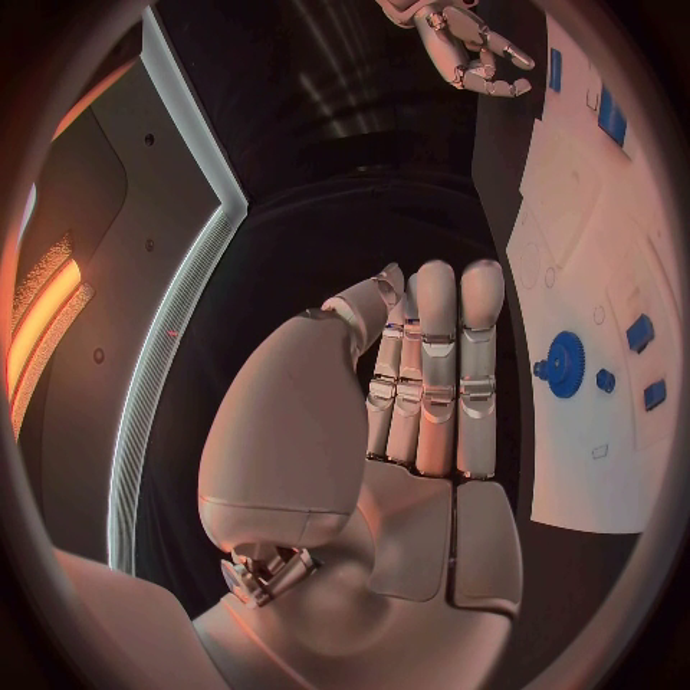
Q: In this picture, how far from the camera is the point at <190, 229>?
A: Around 106.3cm
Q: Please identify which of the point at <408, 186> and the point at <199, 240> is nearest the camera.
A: The point at <408, 186>
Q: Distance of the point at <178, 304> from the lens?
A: Around 105.0cm
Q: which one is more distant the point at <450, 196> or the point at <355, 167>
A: The point at <355, 167>
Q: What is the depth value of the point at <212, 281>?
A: Around 119.3cm
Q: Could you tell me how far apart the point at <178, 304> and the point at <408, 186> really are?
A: Around 153.4cm
